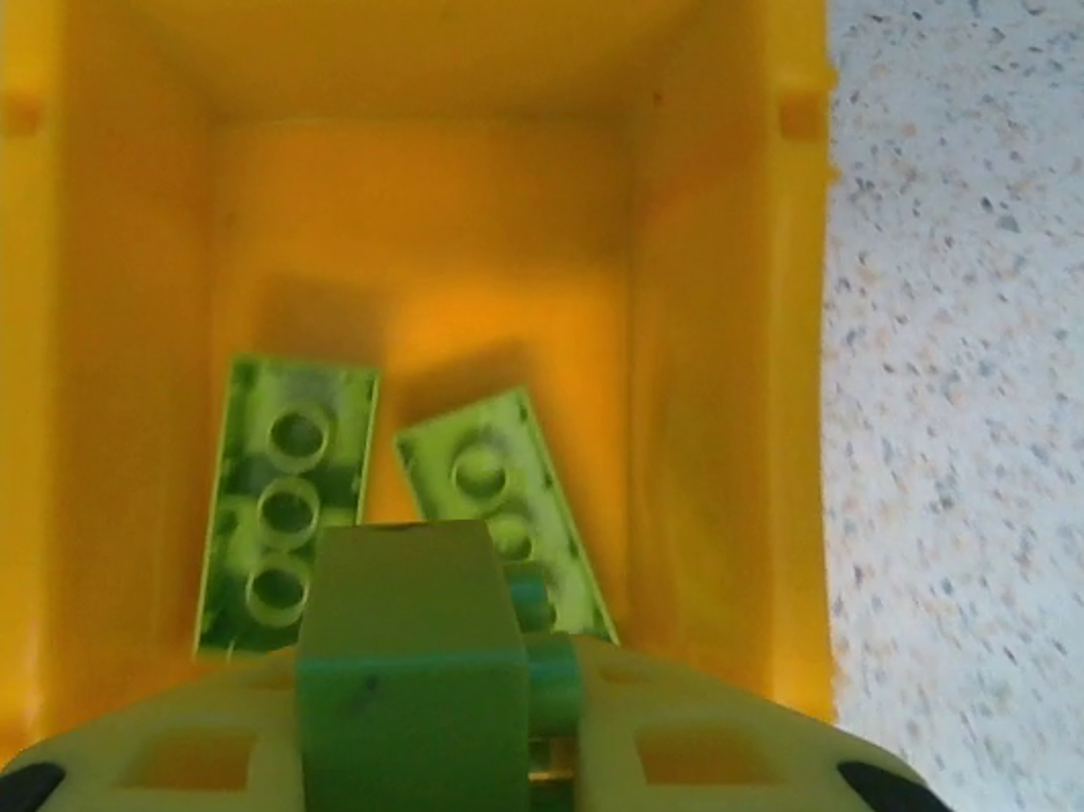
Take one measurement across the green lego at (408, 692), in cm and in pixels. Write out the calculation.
True size ≈ 2.5 cm
Edges: (297, 692), (579, 692)
Apparent size = 579 - 297 = 282 px
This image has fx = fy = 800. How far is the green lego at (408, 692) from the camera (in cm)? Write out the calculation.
Depth = focal length * true size / apparent size = 800 * 2.5 / 282 = 7.1 cm
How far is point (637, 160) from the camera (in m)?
0.180
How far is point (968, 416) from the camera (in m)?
0.192
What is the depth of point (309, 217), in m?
0.187
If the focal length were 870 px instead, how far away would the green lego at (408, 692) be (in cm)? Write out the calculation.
Depth = focal length * true size / apparent size = 870 * 2.5 / 282 = 7.7 cm
